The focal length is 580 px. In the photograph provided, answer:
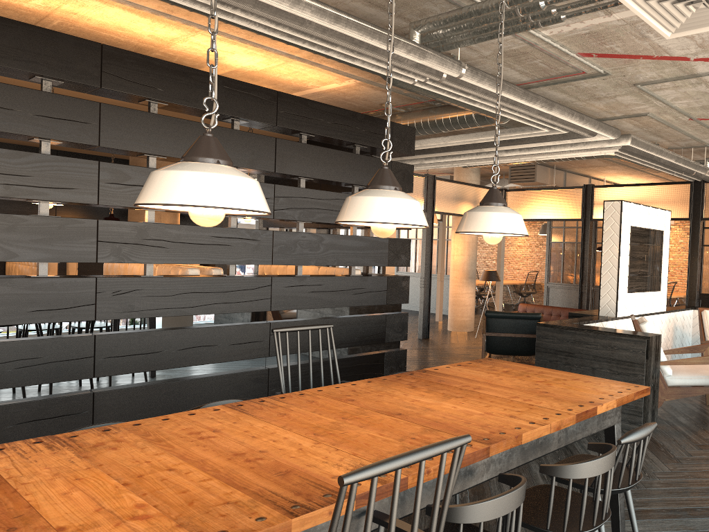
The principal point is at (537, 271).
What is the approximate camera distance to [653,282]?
7078mm

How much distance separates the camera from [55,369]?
12.1 feet

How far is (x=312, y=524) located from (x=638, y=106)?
18.1ft

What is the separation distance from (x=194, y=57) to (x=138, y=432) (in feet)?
14.1

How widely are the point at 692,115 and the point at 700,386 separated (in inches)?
119

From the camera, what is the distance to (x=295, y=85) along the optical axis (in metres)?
5.88

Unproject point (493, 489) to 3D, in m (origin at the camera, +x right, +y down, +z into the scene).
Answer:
(-0.27, 1.35, 3.58)

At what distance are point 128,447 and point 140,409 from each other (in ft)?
8.91

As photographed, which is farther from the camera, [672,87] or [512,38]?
[672,87]

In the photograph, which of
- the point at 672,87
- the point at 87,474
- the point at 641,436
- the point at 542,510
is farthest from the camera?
the point at 672,87

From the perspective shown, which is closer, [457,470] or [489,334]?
[457,470]

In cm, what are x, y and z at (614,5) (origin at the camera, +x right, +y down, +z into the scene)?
(43, -150, 325)

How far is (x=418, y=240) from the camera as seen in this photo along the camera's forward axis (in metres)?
14.2

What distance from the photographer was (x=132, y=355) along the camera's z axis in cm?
404

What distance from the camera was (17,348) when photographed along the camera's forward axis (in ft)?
11.6

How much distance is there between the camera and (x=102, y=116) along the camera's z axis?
3.82 m

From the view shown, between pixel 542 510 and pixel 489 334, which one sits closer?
pixel 542 510

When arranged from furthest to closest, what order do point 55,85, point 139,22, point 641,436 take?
1. point 139,22
2. point 55,85
3. point 641,436

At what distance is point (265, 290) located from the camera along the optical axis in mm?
4785

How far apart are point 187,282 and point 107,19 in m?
2.07

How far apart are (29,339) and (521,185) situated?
341 inches

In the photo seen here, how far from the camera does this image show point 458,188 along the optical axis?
33.5ft

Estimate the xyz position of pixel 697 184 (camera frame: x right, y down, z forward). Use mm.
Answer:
(2479, -1349, 8916)
